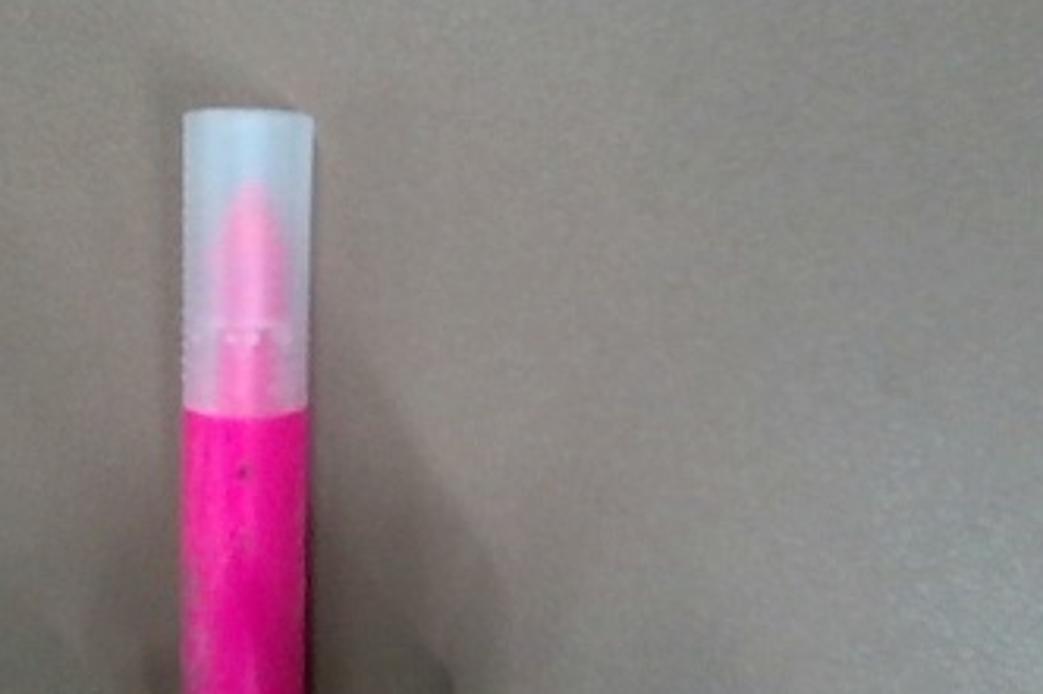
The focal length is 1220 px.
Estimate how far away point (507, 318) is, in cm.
15.2
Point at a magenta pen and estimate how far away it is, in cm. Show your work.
Pixel: (240, 535)
Edges: (180, 602), (306, 603)
Span in the image = √((306 - 180)² + (603 - 602)²) = 126 px
True span ≈ 1.5 cm
Depth = focal length · true span / span in the image = 1220 · 1.5 / 126 = 14.5 cm
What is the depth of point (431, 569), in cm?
15.6
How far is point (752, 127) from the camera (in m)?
0.15
